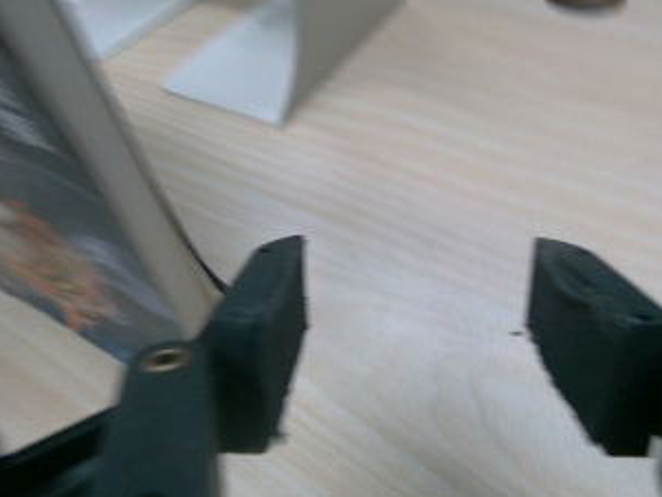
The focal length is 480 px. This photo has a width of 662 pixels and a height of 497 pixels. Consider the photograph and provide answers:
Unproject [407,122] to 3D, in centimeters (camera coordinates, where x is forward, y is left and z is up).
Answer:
(22.6, -3.7, 6.1)

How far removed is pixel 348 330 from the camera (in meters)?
0.166

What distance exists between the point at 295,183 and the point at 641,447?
16.5cm

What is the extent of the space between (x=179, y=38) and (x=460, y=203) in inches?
8.31

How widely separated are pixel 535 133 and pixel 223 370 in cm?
19.0

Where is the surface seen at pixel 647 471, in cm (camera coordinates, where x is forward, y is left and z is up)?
(12.5, -8.8, -6.2)

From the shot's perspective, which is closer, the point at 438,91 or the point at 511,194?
the point at 511,194

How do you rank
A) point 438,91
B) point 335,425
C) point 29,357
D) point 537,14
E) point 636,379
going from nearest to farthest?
point 636,379 → point 335,425 → point 29,357 → point 438,91 → point 537,14

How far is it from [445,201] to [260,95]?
11.8 centimetres

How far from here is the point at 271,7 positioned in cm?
30.7

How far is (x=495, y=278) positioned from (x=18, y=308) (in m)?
0.178

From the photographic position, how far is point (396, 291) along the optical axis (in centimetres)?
17.2

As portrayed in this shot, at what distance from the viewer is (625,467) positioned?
5.02 inches

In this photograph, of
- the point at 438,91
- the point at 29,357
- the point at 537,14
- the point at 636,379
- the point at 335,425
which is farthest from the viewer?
the point at 537,14

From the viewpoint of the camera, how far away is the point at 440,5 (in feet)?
0.945

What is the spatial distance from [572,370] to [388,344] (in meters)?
0.085

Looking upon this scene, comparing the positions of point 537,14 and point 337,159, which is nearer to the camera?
point 337,159

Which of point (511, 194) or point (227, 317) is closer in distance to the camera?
point (227, 317)

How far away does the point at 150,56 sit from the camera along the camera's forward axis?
290 mm

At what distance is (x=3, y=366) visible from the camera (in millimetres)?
176

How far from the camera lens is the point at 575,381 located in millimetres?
78

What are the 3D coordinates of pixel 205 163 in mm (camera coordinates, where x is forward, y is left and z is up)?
(226, 57, 39)

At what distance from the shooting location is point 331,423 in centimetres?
14.8
